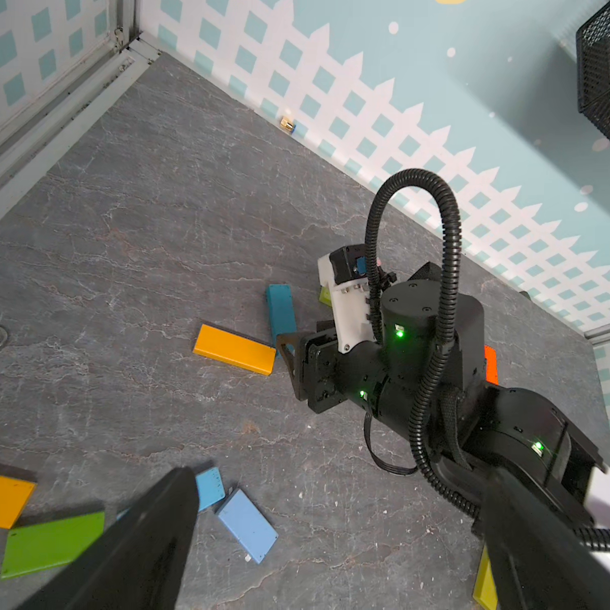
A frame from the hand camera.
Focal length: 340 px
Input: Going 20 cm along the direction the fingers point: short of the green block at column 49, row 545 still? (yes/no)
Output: No
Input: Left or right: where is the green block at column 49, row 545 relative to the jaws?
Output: Left
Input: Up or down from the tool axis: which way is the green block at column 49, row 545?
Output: Down
